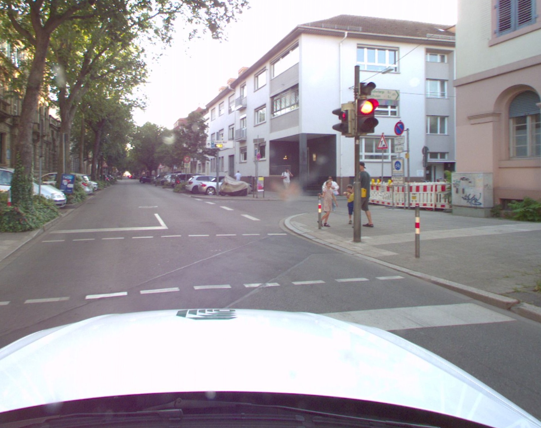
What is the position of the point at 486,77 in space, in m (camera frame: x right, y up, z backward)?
(6.73, 4.37, -12.70)

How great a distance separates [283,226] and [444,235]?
394 centimetres

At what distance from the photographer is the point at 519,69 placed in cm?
1182

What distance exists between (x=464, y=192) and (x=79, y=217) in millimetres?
13017

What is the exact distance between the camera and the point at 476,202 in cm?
1292

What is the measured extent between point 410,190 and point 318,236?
27.7 feet

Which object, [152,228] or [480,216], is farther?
[480,216]

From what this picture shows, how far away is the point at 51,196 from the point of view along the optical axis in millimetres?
12022

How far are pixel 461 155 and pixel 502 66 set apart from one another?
117 inches

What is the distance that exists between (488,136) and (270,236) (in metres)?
8.41

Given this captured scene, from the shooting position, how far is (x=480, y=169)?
43.4 ft

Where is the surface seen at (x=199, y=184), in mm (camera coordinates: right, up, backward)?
(-5631, 2229, -27258)

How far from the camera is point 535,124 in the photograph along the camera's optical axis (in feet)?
40.3

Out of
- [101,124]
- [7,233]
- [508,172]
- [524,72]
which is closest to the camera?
[7,233]

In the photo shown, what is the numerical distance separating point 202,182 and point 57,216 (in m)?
14.9

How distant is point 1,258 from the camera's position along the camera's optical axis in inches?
231

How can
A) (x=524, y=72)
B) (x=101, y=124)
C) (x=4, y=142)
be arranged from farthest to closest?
(x=101, y=124)
(x=4, y=142)
(x=524, y=72)

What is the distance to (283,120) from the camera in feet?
86.3

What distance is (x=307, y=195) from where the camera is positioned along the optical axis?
79.6ft

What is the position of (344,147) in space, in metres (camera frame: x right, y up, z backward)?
(4.66, 4.46, -25.07)

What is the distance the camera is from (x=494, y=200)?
1279 cm

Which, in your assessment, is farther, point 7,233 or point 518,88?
point 518,88
